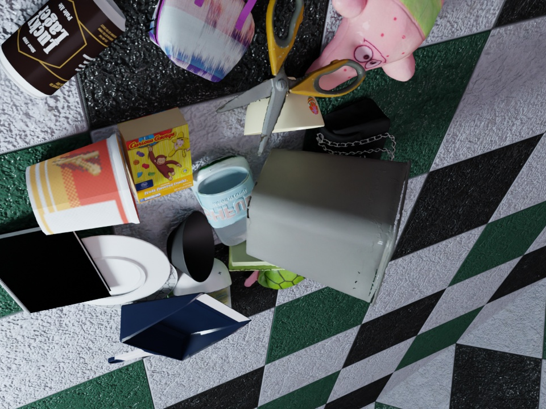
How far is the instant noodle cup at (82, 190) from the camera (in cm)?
70.0
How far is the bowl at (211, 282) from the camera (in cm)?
99.4
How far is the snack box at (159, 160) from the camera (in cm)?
76.1
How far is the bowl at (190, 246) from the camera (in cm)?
92.1
